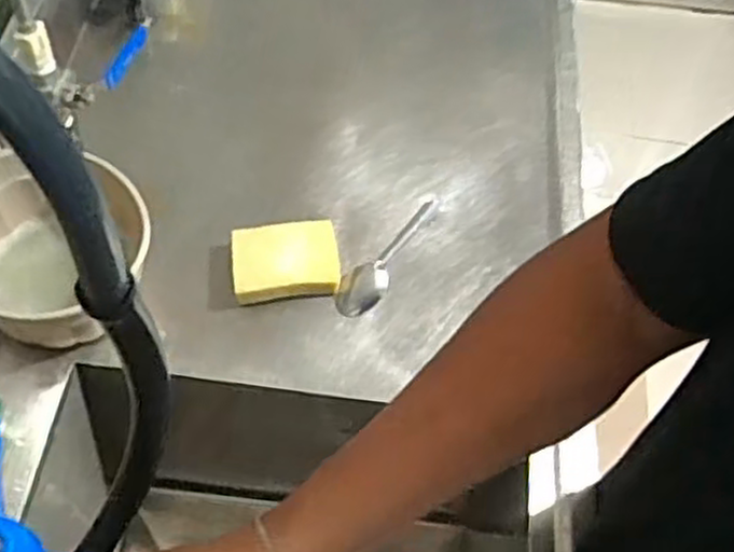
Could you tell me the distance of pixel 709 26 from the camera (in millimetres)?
2182

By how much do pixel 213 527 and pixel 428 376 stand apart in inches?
28.27

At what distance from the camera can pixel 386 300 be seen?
2.669 feet

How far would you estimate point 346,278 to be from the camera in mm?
819

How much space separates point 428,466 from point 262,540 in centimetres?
9.6

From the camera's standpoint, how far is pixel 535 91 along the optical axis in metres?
0.957

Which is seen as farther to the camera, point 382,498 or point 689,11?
point 689,11

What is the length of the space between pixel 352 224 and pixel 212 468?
361 mm

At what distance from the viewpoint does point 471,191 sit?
89.4cm

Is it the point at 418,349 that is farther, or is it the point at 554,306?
the point at 418,349

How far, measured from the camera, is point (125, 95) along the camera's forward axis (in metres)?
0.994

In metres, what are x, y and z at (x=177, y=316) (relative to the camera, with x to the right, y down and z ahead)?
(-0.179, 0.038, 0.781)

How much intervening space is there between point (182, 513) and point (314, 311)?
41.2cm

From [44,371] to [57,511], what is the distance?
0.280 meters

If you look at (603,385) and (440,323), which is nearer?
(603,385)

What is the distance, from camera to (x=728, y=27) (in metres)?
2.168

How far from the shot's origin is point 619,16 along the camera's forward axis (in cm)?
221.0

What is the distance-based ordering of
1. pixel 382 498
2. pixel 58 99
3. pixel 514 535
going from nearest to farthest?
pixel 382 498 → pixel 58 99 → pixel 514 535

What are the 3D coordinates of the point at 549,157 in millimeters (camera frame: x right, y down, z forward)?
(204, -132, 919)

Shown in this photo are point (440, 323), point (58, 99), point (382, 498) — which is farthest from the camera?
point (440, 323)

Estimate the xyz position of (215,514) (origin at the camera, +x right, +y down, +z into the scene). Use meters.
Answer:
(-0.196, 0.308, 1.070)

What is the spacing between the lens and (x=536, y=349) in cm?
45.1

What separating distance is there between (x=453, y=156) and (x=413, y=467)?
0.535 meters
